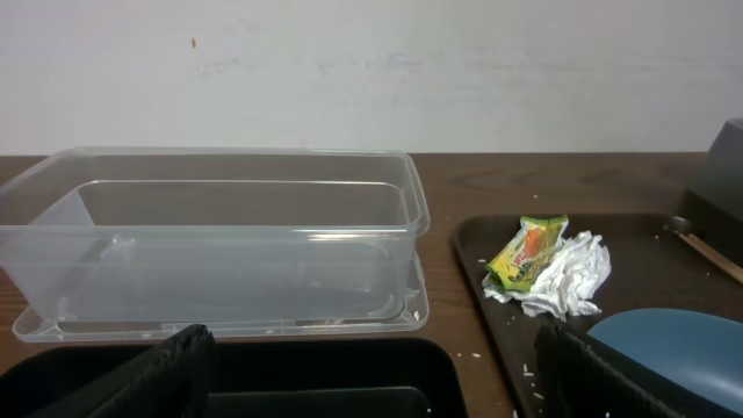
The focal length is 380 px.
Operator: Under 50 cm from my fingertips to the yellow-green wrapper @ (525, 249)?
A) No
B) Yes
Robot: B
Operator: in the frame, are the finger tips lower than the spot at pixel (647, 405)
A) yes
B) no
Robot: B
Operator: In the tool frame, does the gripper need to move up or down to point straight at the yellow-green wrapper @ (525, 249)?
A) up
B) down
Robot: B
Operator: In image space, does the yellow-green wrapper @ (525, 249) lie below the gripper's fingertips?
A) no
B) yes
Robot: A
